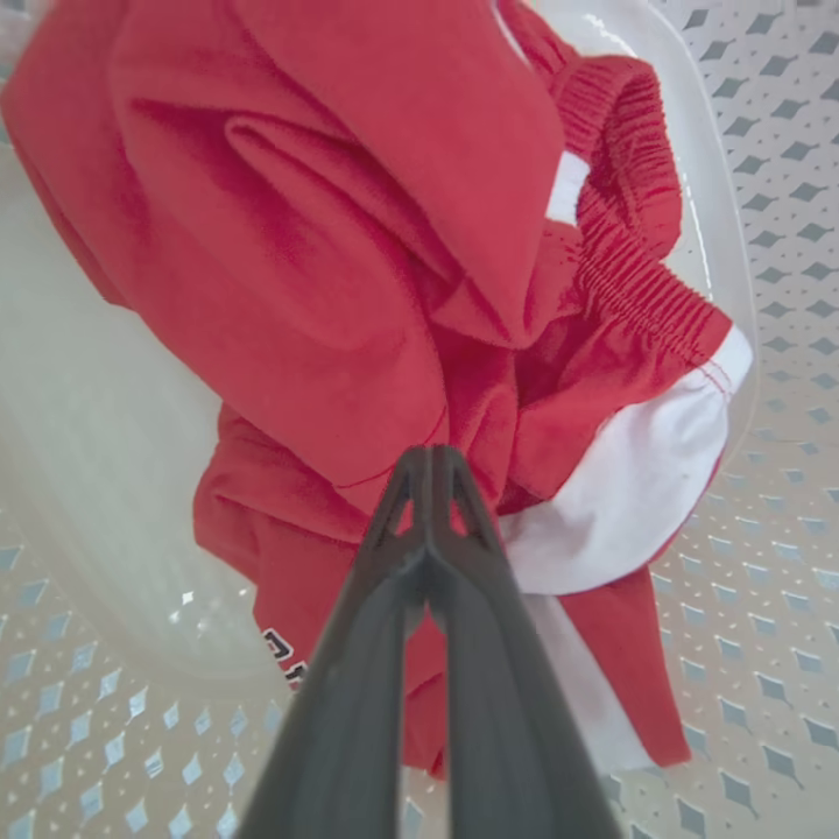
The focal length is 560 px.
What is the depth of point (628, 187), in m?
0.151
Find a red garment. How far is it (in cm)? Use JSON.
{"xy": [333, 328], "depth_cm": 12.0}
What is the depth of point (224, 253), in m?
0.116
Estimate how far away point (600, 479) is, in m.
0.142
